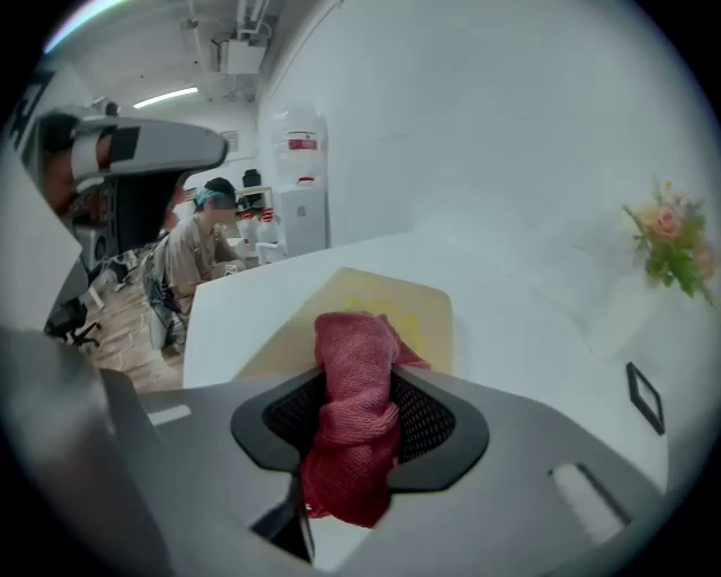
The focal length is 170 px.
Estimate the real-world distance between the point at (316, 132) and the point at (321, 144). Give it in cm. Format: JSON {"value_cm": 8.0}
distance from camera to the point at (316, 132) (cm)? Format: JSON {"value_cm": 75.4}
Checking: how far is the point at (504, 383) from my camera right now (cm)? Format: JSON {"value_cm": 13.9}
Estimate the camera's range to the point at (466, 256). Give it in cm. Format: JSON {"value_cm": 38.8}
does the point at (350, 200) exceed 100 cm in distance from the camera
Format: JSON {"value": false}
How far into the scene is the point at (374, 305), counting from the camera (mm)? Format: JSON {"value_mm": 175}
